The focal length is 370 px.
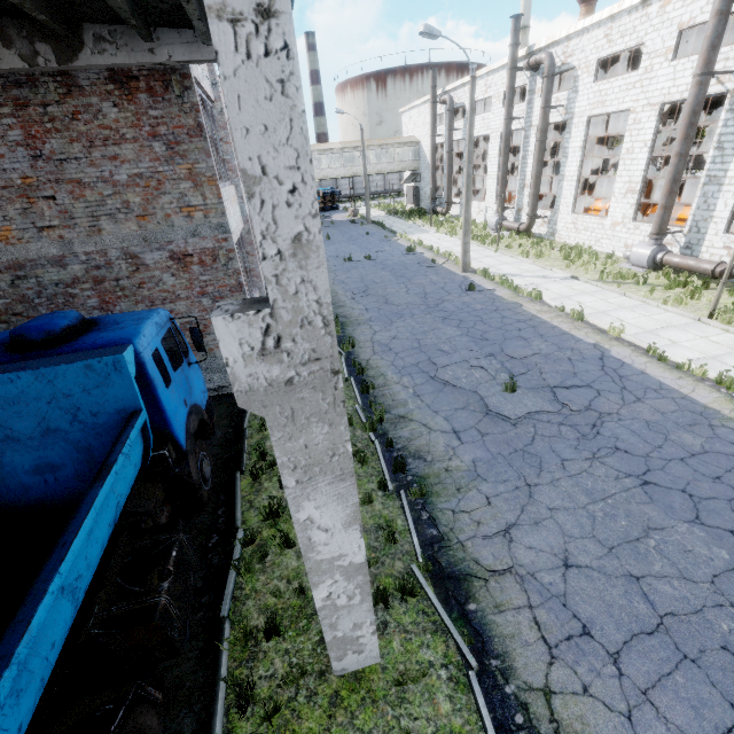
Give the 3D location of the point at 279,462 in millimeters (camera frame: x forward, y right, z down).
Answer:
(2906, -695, 758)

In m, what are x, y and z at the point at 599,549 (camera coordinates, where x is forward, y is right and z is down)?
(5.80, 3.67, 2.89)

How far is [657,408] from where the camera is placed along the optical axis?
8.67m

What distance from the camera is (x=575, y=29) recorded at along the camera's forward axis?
20141mm

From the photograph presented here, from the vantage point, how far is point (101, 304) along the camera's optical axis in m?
9.12

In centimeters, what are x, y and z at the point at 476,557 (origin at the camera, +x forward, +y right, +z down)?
(581, 173, 302)

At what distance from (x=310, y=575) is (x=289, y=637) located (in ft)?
7.51

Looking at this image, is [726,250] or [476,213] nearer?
[726,250]

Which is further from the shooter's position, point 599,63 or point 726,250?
point 599,63

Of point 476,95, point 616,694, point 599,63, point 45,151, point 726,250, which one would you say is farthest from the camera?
point 476,95

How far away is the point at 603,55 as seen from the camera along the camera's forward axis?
1911 centimetres

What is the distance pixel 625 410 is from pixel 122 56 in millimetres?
12688

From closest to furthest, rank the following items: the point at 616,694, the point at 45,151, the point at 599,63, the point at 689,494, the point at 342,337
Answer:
1. the point at 616,694
2. the point at 689,494
3. the point at 45,151
4. the point at 342,337
5. the point at 599,63

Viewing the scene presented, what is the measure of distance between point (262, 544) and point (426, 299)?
12819mm

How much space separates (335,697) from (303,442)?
3.79m

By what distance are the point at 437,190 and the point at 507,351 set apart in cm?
3724

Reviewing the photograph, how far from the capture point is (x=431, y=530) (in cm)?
636

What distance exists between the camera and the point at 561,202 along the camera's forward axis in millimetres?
23766

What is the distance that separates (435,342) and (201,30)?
968 cm

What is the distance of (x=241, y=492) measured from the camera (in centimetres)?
748

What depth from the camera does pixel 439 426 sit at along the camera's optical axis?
8.80m

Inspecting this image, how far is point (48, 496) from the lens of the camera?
506 cm

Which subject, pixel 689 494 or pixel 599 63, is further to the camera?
pixel 599 63
